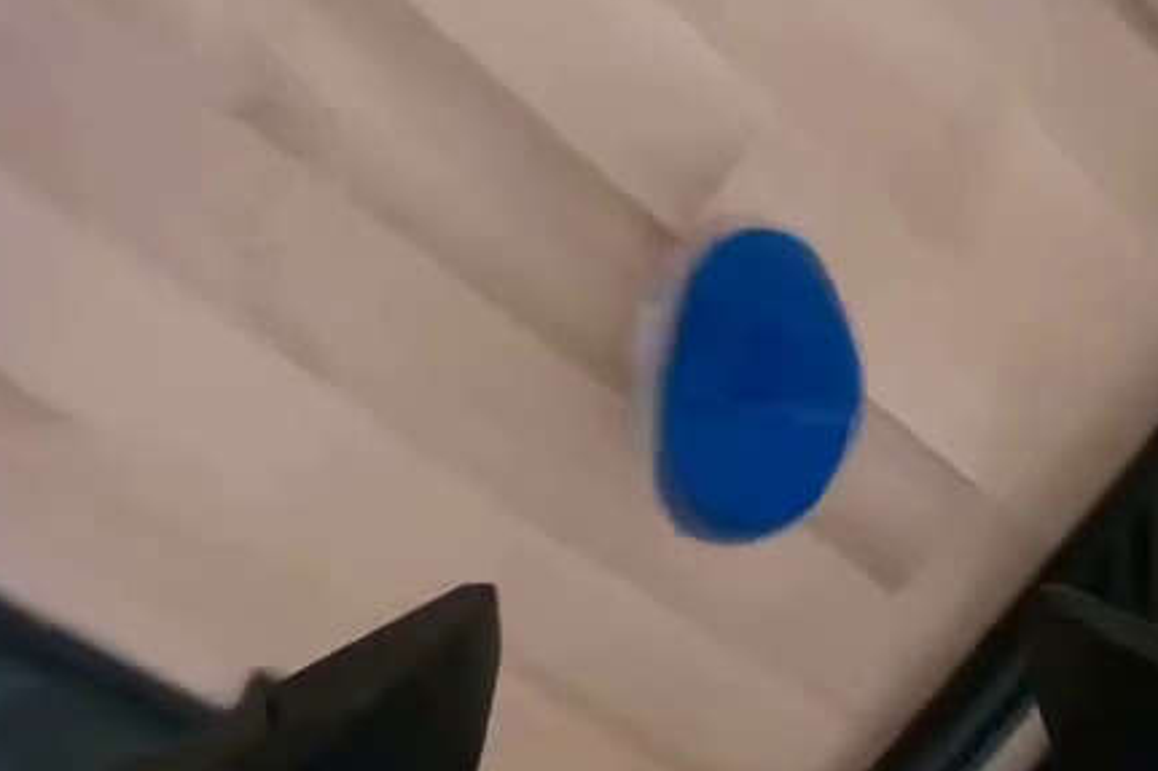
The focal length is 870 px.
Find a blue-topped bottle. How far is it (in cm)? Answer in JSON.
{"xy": [753, 382], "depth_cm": 17.2}
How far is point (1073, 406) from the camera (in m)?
0.279
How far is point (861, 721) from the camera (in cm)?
29.7
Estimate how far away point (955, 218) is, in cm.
25.7
